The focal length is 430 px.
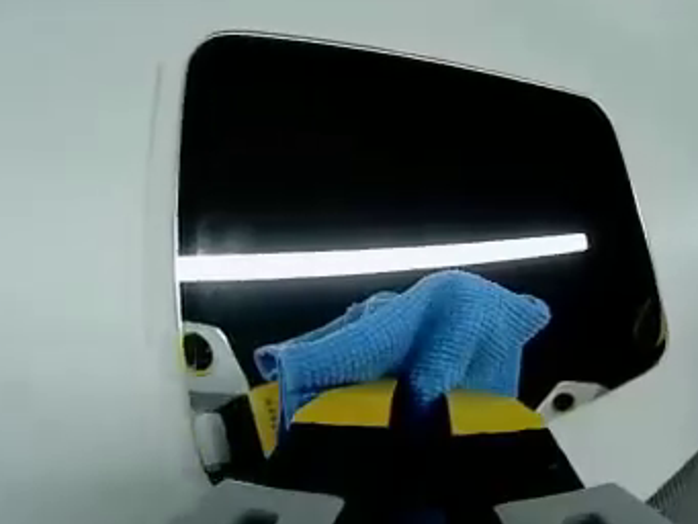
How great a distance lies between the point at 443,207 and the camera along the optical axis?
16.1cm

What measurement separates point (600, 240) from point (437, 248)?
3.96 inches

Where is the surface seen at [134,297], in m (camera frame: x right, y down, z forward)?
(-0.065, 0.012, 0.119)

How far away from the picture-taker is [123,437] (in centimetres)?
11.1

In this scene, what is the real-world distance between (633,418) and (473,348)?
0.450 ft

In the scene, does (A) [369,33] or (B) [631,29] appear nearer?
(A) [369,33]

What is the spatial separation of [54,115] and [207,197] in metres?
0.07

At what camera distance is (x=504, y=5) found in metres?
0.22

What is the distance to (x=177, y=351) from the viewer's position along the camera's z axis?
4.76 inches

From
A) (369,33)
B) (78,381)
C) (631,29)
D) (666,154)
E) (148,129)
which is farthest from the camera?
(631,29)

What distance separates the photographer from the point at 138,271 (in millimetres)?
121

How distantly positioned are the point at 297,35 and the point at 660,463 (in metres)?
0.29

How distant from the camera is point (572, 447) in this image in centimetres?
16.3

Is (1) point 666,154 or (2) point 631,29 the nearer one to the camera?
(1) point 666,154

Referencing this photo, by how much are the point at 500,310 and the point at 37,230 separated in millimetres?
146

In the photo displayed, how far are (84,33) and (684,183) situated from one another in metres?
0.38

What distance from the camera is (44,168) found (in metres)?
0.11

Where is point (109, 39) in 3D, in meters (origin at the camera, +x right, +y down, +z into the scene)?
(-0.093, -0.078, 0.129)

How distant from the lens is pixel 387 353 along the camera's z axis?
118 mm

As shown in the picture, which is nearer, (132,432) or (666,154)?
(132,432)

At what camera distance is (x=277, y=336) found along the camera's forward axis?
0.13m

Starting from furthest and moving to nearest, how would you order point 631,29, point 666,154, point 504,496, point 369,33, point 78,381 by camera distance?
point 631,29, point 666,154, point 369,33, point 78,381, point 504,496

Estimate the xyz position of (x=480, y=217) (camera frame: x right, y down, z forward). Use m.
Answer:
(0.052, -0.017, 0.166)
